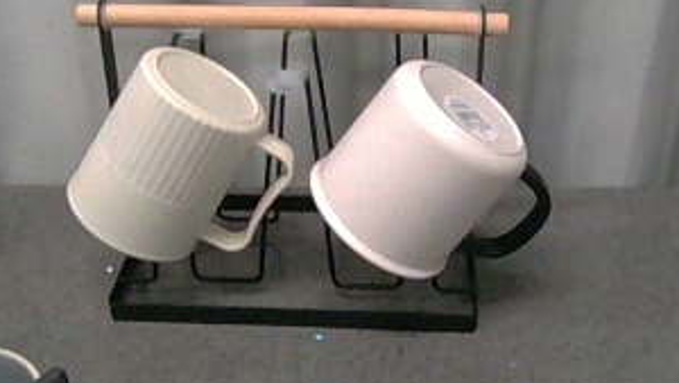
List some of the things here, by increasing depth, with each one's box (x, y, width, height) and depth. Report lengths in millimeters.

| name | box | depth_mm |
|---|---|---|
| white cup | [310, 59, 240, 220] | 467 |
| white cup | [68, 48, 226, 213] | 479 |
| black dish rack | [79, 0, 428, 333] | 598 |

